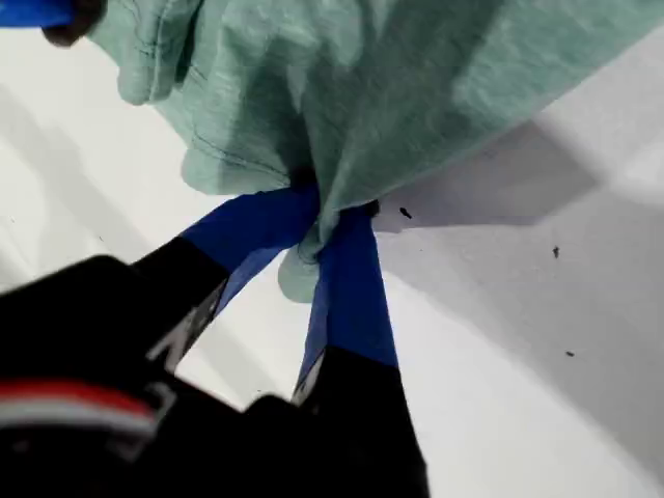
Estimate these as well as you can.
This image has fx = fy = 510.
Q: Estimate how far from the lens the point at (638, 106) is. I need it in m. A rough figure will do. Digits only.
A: 0.12
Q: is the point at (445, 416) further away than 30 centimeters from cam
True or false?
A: False
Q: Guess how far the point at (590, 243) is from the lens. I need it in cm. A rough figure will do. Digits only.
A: 14
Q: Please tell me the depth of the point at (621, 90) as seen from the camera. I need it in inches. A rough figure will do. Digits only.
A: 5
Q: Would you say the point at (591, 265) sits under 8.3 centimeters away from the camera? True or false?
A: False
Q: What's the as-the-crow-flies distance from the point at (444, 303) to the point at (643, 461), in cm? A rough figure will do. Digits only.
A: 8
